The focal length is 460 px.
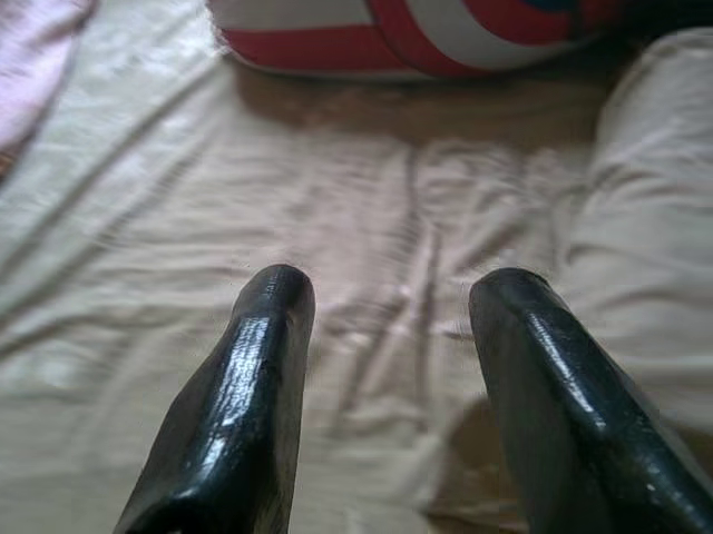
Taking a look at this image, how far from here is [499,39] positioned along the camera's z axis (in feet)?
1.906

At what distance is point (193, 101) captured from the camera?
2.240 feet

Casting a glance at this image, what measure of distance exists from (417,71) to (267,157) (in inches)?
9.71

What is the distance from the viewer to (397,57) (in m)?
0.615

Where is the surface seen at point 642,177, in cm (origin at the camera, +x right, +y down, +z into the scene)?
(25.1, -7.9, 39.4)

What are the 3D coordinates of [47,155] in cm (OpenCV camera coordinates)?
(-42.0, -15.0, 60.5)

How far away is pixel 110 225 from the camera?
1.689ft

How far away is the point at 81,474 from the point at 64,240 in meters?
0.271

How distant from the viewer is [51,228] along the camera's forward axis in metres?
0.514

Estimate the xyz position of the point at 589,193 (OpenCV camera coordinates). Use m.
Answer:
(0.253, -0.080, 0.488)

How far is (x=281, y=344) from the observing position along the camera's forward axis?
7.0 cm

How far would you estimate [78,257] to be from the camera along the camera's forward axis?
18.97 inches

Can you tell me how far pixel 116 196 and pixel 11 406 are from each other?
0.869 feet

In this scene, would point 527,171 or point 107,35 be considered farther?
point 107,35

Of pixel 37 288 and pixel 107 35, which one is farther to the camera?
pixel 107 35

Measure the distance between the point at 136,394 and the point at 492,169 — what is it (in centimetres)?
45.9

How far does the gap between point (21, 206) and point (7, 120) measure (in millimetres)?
158

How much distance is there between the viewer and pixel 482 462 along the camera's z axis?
11.80 inches

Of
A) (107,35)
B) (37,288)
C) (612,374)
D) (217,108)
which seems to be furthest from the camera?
(107,35)

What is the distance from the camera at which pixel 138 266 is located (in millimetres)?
473

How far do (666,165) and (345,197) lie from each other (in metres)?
0.320

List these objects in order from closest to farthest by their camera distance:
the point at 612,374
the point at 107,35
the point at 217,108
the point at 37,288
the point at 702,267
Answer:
1. the point at 612,374
2. the point at 702,267
3. the point at 37,288
4. the point at 217,108
5. the point at 107,35

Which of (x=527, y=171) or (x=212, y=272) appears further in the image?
(x=527, y=171)
